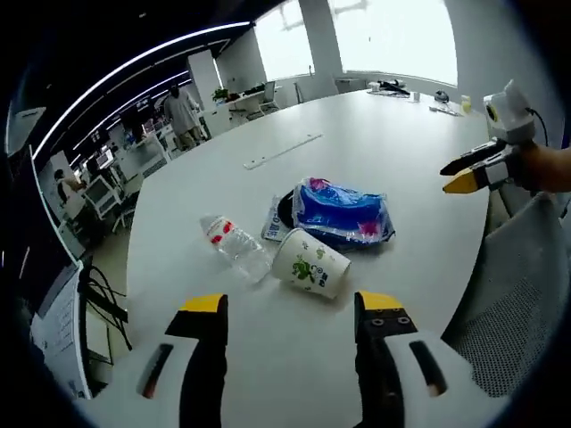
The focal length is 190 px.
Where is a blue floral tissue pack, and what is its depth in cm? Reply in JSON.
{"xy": [348, 218], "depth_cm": 27.0}
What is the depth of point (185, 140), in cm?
235.0
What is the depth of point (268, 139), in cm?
68.9
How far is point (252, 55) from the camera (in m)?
3.58
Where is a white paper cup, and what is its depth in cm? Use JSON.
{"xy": [306, 263], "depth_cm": 20.8}
